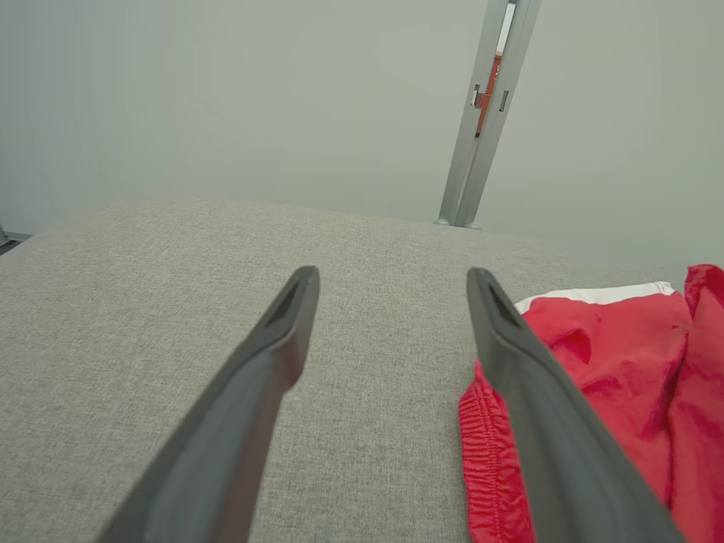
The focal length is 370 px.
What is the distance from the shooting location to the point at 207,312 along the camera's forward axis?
0.269 metres

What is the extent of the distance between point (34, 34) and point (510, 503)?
92.1cm

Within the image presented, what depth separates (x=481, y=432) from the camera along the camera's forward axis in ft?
0.639

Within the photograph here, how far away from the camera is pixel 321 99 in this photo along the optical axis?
2.102 ft

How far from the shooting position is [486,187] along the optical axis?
0.711 m

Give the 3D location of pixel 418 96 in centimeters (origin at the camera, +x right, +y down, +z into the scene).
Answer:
(9.9, -30.6, 62.7)

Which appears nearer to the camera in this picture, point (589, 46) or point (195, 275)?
point (195, 275)

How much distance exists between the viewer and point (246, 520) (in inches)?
2.54

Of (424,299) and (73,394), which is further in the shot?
(424,299)

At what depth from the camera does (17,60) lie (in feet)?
2.070

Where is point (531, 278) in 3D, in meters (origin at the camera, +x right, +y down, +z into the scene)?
(0.164, 0.007, 0.348)

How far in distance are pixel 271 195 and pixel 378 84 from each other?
0.298 meters

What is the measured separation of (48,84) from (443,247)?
2.523 ft

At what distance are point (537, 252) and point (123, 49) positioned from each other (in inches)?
28.76

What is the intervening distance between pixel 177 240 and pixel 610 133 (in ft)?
2.377

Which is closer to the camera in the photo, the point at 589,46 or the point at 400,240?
the point at 400,240

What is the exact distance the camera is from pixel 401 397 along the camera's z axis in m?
0.224

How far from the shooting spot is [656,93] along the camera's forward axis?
59.2 centimetres

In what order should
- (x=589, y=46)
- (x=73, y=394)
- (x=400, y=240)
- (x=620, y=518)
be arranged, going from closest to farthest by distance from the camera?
(x=620, y=518) < (x=73, y=394) < (x=400, y=240) < (x=589, y=46)

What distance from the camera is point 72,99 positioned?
0.665 m

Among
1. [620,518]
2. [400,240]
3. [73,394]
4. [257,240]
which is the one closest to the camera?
[620,518]

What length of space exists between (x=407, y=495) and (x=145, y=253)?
289mm

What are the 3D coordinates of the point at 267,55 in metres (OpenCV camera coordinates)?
(-0.158, -0.363, 0.608)
